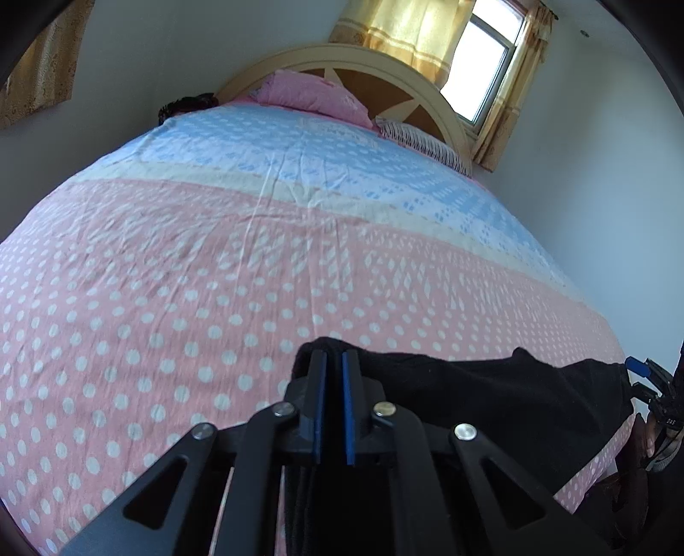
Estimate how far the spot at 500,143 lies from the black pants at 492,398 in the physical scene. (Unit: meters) 2.187 meters.
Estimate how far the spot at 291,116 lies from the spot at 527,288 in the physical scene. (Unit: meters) 0.999 meters.
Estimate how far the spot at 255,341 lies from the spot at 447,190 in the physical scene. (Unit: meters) 0.804 meters.
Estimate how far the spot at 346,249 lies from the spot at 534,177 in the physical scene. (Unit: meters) 2.394 meters.
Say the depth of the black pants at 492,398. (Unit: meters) 0.170 meters.
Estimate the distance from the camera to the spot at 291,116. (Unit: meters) 0.871 meters.
